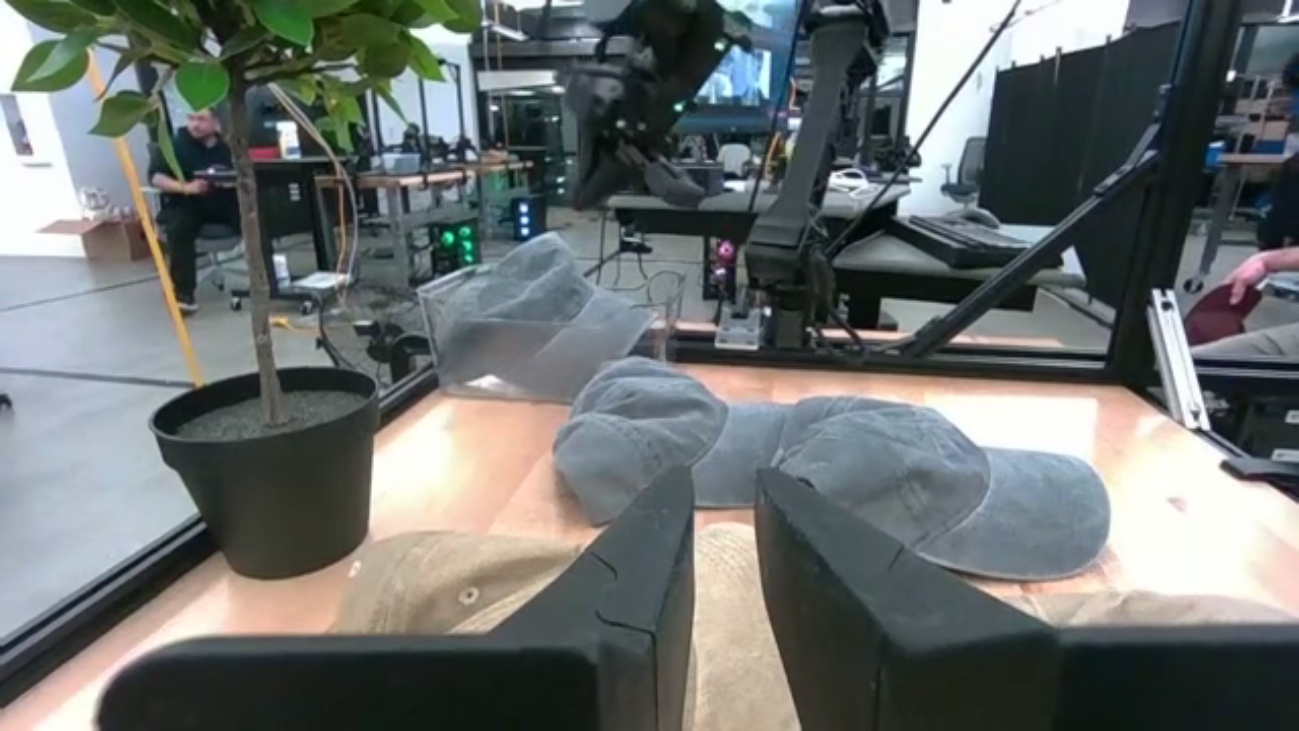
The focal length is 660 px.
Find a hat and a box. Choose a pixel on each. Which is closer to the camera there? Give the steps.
Hat: at (530, 325), depth ≈ 60.6 cm
Box: at (114, 242), depth ≈ 409.4 cm
Compare the depths: 60.6 < 409.4
Answer: hat
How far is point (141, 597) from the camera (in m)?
0.36
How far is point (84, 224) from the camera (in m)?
3.92
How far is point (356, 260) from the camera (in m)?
3.56
